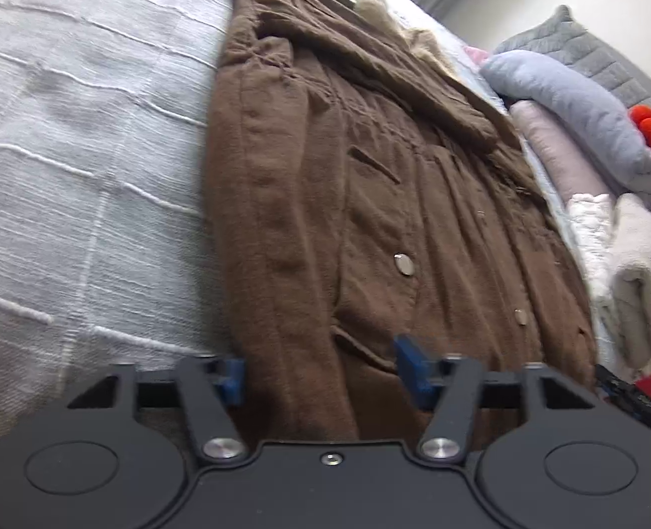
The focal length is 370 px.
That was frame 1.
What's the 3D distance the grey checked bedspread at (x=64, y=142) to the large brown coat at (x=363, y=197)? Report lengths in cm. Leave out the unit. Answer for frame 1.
17.4
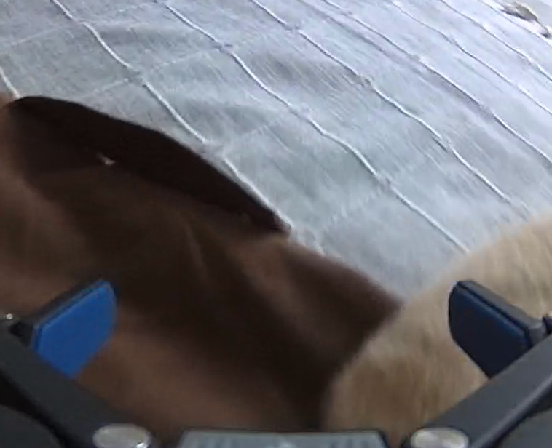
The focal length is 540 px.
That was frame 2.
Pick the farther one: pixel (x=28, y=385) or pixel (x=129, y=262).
pixel (x=129, y=262)
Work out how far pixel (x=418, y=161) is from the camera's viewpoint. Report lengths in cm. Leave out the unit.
31.0
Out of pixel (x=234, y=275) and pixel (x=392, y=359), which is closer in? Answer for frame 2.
pixel (x=392, y=359)
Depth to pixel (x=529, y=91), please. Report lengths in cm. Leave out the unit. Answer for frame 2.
41.0
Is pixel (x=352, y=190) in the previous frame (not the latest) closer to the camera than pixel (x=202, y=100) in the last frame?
Yes
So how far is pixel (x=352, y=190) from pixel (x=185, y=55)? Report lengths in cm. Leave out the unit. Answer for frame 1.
15.5
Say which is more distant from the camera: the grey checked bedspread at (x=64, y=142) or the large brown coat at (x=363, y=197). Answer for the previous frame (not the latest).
large brown coat
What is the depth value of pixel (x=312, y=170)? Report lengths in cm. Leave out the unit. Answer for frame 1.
20.9
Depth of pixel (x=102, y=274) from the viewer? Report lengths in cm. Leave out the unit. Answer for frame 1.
12.5
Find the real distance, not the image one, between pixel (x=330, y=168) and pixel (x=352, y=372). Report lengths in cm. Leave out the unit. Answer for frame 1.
12.2
